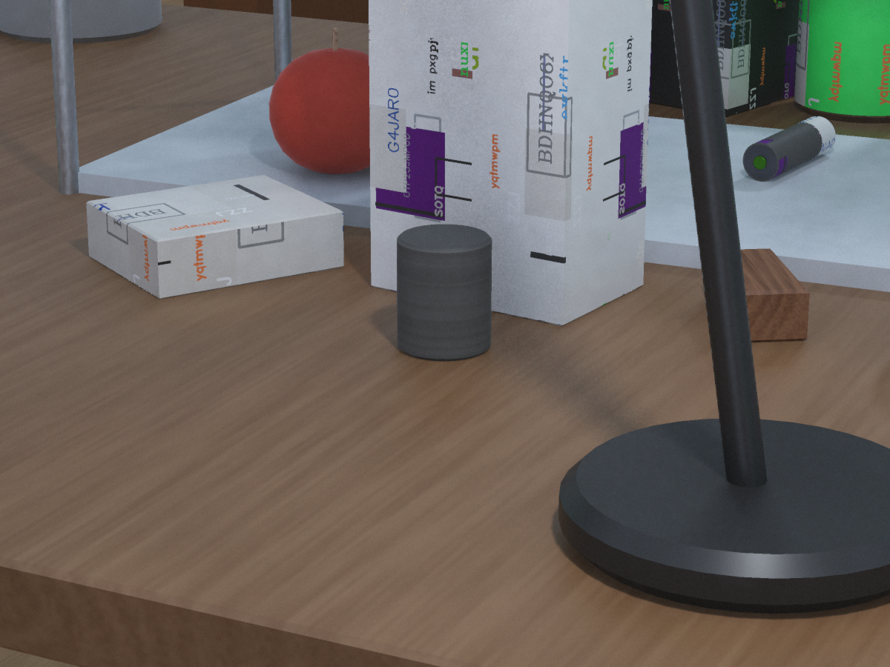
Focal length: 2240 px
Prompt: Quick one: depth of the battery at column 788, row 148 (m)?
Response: 1.034 m

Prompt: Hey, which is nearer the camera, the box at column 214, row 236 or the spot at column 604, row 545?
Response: the spot at column 604, row 545

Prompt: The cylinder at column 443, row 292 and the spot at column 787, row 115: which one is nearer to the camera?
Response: the cylinder at column 443, row 292

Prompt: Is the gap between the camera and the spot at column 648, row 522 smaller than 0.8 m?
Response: yep

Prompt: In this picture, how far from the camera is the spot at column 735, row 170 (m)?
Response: 1.052 m

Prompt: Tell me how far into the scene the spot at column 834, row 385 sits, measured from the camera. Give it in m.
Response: 0.800 m

